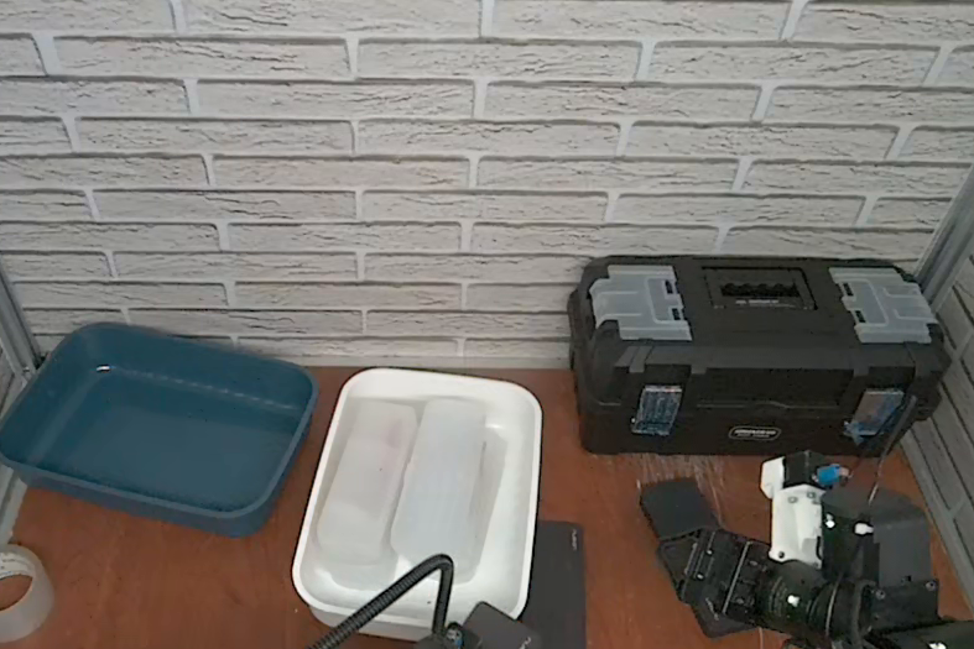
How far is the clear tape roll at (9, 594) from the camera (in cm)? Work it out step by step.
Edges: (9, 543), (9, 644)
Physical span ≈ 11.0 cm
Apparent span = 644 − 543 = 101 px
Focal length ≈ 900 px
Distance = focal length × physical span ÷ apparent span = 900 × 11.0 ÷ 101 = 98.0 cm
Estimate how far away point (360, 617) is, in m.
0.54
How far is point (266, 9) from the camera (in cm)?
90.5
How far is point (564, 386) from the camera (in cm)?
119.3
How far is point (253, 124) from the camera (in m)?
1.01
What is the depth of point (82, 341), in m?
1.16
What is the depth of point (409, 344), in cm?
125.3
